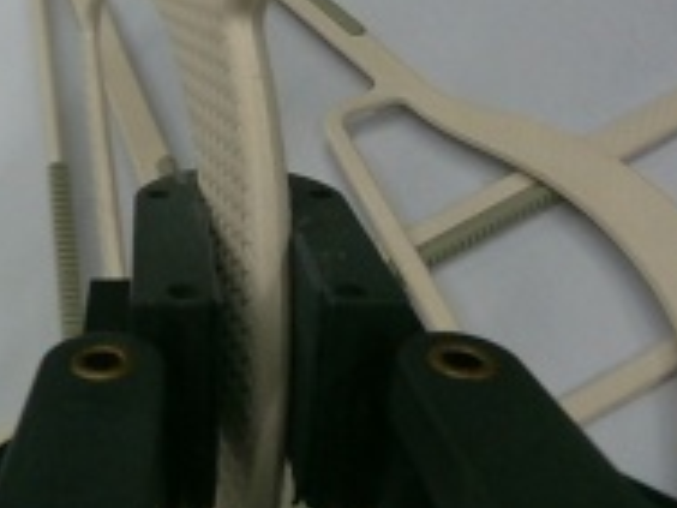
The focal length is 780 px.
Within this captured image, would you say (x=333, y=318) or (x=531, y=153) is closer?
(x=333, y=318)

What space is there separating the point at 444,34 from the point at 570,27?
0.038m

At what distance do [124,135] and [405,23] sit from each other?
0.328 ft

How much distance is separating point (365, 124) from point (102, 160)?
0.082 meters

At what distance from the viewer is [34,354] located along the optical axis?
0.201 metres

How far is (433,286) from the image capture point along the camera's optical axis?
21.3 centimetres

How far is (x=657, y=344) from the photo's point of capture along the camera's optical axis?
0.687 feet

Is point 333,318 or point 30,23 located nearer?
point 333,318

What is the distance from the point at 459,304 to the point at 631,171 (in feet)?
0.207

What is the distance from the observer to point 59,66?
0.254 meters

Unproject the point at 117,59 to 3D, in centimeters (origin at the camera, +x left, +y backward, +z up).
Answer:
(7.5, -25.4, 6.6)

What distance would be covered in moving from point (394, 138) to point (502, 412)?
178mm

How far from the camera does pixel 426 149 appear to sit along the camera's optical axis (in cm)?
23.8

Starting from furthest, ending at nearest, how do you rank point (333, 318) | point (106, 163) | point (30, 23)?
point (30, 23) → point (106, 163) → point (333, 318)

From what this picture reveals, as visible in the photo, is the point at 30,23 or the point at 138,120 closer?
the point at 138,120

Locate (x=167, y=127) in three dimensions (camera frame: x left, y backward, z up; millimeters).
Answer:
(54, -239, 39)

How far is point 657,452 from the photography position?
0.196 m

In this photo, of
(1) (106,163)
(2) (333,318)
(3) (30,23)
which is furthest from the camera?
(3) (30,23)

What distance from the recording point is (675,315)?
0.694ft

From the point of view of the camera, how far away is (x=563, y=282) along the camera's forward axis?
0.217 meters

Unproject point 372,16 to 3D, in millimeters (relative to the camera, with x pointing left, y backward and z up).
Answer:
(-11, -265, 80)

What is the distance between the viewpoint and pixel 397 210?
22.7 centimetres

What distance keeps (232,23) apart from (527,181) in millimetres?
154
